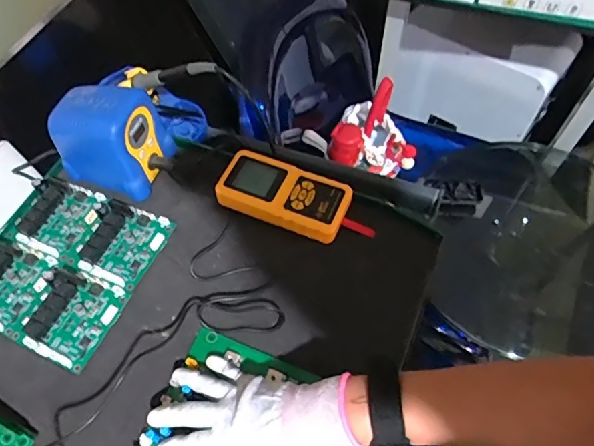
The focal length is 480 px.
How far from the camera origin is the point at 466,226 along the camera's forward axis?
0.972 m

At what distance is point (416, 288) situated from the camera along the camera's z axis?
1.666ft

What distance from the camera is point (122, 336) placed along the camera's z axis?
47.3 centimetres

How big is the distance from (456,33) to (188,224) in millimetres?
794

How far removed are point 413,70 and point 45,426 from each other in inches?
43.51

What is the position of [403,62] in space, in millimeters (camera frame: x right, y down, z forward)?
(257, -390, 1211)

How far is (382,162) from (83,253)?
2.084ft

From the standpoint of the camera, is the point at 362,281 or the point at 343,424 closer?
the point at 343,424

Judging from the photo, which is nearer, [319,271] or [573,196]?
[319,271]

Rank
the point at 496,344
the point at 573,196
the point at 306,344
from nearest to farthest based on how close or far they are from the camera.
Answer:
the point at 306,344 → the point at 496,344 → the point at 573,196

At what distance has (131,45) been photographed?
1.219 meters

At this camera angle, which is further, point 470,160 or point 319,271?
point 470,160

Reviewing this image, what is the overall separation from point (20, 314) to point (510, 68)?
102.4 centimetres

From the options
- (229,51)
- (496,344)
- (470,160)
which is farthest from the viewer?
(470,160)

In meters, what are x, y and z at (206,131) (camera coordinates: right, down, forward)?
(-0.125, -0.126, 0.658)

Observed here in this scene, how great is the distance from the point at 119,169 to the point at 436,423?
0.401 metres

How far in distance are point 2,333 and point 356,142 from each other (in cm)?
66.3

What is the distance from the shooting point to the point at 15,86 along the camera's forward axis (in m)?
1.012

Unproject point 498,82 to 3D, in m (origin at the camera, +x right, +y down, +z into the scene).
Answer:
(0.437, -0.305, 1.098)

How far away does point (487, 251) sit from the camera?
973mm

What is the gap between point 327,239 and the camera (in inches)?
20.45

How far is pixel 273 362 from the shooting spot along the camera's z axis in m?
0.453

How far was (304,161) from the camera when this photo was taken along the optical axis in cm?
62.8
